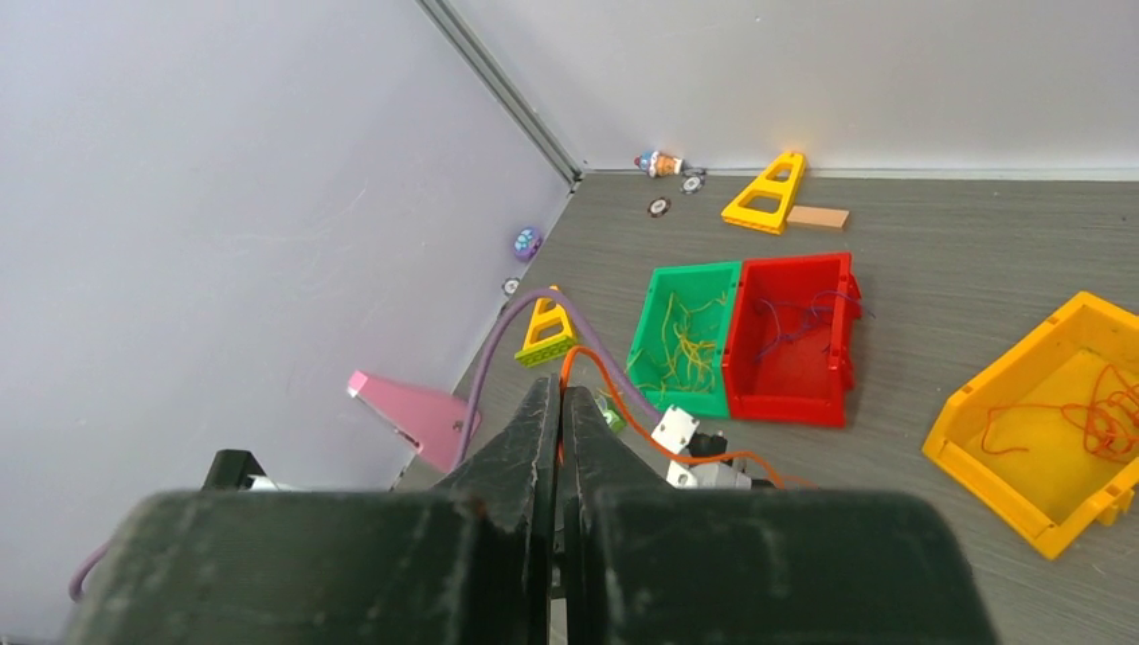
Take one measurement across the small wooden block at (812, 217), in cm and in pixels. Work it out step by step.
True span ≈ 7.1 cm
Opposite edges: (789, 215), (845, 220)
Span in the image = √((845 − 789)² + (220 − 215)²) = 56 px
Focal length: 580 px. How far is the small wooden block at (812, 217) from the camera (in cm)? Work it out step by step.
Depth = focal length × true span ÷ span in the image = 580 × 7.1 ÷ 56 = 73.5 cm
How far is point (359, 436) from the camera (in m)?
0.967
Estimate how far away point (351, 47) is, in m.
0.834
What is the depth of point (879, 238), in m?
0.693
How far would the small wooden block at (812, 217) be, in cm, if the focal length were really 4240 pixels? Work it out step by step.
Depth = focal length × true span ÷ span in the image = 4240 × 7.1 ÷ 56 = 537.6 cm
